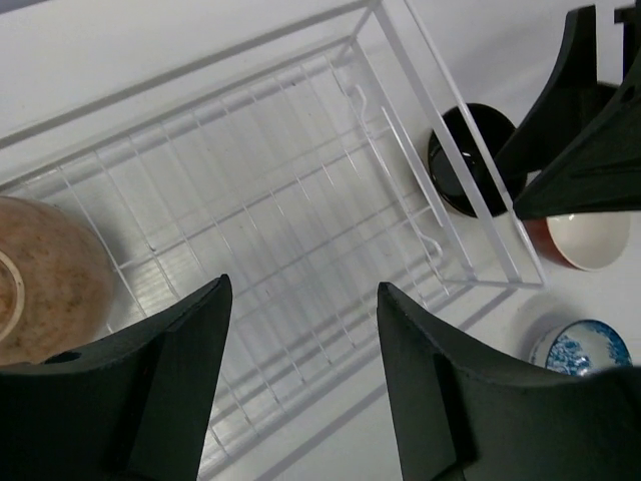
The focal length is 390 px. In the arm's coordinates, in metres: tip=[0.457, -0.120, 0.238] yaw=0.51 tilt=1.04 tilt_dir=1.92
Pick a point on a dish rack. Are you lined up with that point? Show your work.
Dish rack: at (278, 177)
Spot straight below the gripper: (248, 293)
Gap right in the picture ≈ 0.024 m
Gap up in the picture ≈ 0.111 m
Picture right, in the arm's axes = (cos(yaw), sin(yaw)) = (cos(0.51), sin(0.51)) = (0.873, 0.488)
Picture up, in the arm's axes = (-sin(yaw), cos(yaw)) = (-0.488, 0.873)
Move = gap right · picture right + gap up · picture up = 0.024 · (0.873, 0.488) + 0.111 · (-0.488, 0.873) = (-0.033, 0.109) m
Target = tip + move = (0.457, -0.120) + (-0.033, 0.109) = (0.424, -0.011) m
Distance to move = √((-0.033)² + 0.109²) = 0.114 m
Lined up (within 0.02 m)? 0.114 ≥ 0.02, so no
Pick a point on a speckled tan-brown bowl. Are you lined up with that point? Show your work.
Speckled tan-brown bowl: at (56, 275)
Spot straight below the gripper: (248, 293)
Gap right in the picture ≈ -0.123 m
Gap up in the picture ≈ 0.008 m
Picture right, in the arm's axes = (cos(yaw), sin(yaw)) = (cos(0.51), sin(0.51)) = (0.873, 0.488)
Picture up, in the arm's axes = (-sin(yaw), cos(yaw)) = (-0.488, 0.873)
Move = gap right · picture right + gap up · picture up = -0.123 · (0.873, 0.488) + 0.008 · (-0.488, 0.873) = (-0.111, -0.053) m
Target = tip + move = (0.457, -0.120) + (-0.111, -0.053) = (0.346, -0.173) m
Distance to move = √((-0.111)² + (-0.053)²) = 0.123 m
Lined up (within 0.02 m)? 0.123 ≥ 0.02, so no
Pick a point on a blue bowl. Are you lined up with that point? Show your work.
Blue bowl: at (582, 348)
Spot straight below the gripper: (248, 293)
Gap right in the picture ≈ 0.373 m
Gap up in the picture ≈ -0.055 m
Picture right, in the arm's axes = (cos(yaw), sin(yaw)) = (cos(0.51), sin(0.51)) = (0.873, 0.488)
Picture up, in the arm's axes = (-sin(yaw), cos(yaw)) = (-0.488, 0.873)
Move = gap right · picture right + gap up · picture up = 0.373 · (0.873, 0.488) + (-0.055) · (-0.488, 0.873) = (0.352, 0.134) m
Target = tip + move = (0.457, -0.120) + (0.352, 0.134) = (0.809, 0.014) m
Distance to move = √(0.352² + 0.134²) = 0.377 m
Lined up (within 0.02 m)? 0.377 ≥ 0.02, so no
